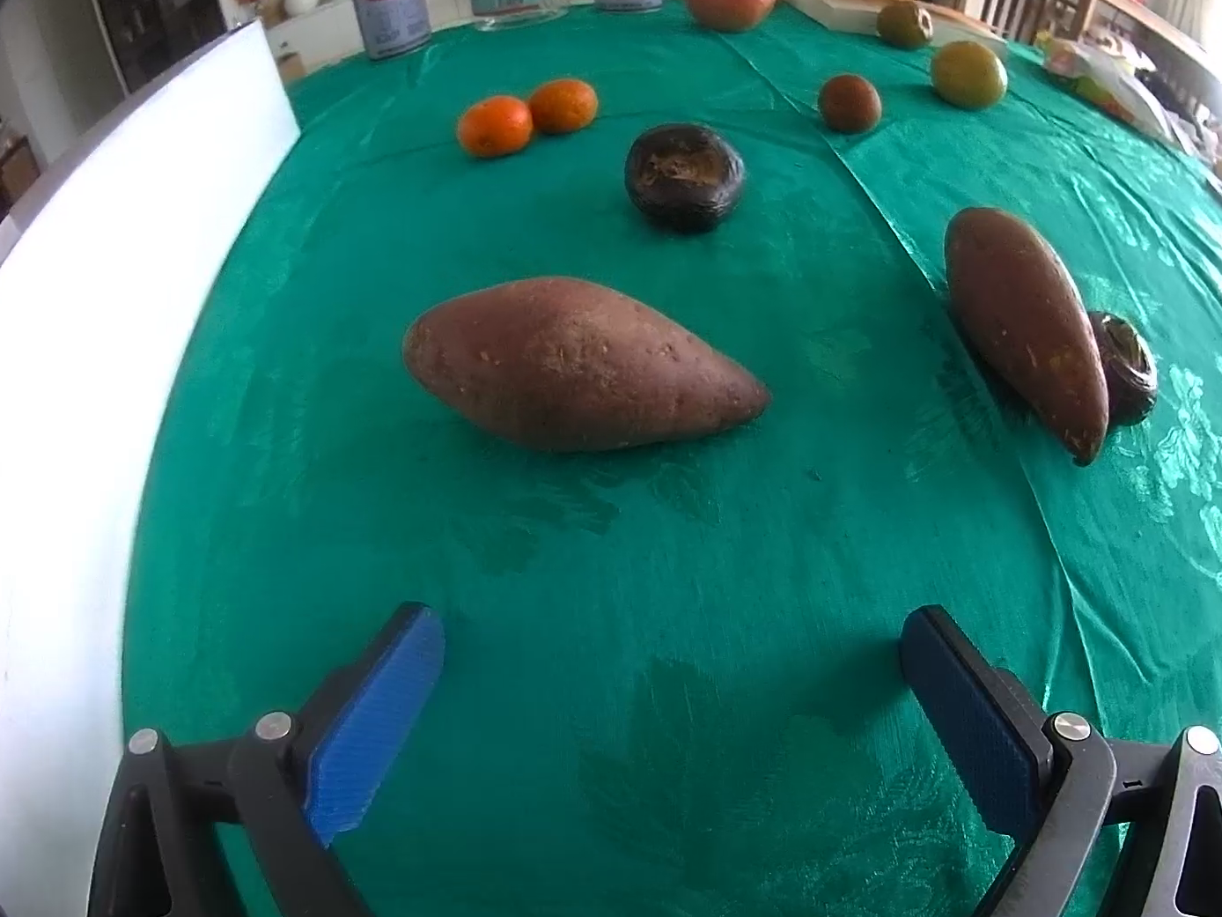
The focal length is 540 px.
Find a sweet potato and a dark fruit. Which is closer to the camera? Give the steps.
Sweet potato: pixel (548, 361), depth: about 10.6 cm
Dark fruit: pixel (851, 107), depth: about 21.2 cm
Comparison: 10.6 < 21.2
Closer to the camera: sweet potato
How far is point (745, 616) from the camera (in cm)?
11.4
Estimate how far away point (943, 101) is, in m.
0.271
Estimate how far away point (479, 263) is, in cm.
17.3
